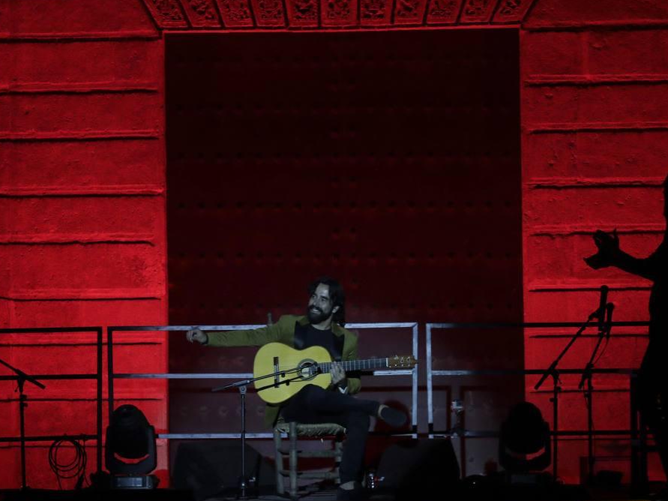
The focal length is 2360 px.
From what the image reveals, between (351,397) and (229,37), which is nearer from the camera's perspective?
(351,397)

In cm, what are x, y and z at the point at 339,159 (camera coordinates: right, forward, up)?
(5, 1813, 70)

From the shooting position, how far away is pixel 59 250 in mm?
17847

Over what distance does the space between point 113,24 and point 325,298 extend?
3962 mm

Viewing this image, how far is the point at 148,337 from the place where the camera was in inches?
695

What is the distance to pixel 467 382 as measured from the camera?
1782cm

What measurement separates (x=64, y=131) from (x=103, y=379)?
1937 millimetres

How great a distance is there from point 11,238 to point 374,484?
172 inches

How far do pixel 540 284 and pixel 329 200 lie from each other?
1782mm

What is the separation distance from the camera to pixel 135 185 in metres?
17.9

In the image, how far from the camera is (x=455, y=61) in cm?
1810

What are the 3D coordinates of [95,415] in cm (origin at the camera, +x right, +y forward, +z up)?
(-177, 1752, -123)

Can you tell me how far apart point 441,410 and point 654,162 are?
7.95 ft

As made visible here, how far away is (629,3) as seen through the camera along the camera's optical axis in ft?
57.5

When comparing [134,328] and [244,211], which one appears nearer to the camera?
[134,328]

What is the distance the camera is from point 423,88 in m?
18.1

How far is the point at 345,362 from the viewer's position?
1439 centimetres

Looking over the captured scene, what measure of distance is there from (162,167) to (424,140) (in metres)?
2.02

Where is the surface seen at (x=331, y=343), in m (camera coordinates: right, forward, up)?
(-0.02, 14.97, -0.59)

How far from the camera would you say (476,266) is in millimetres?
18030
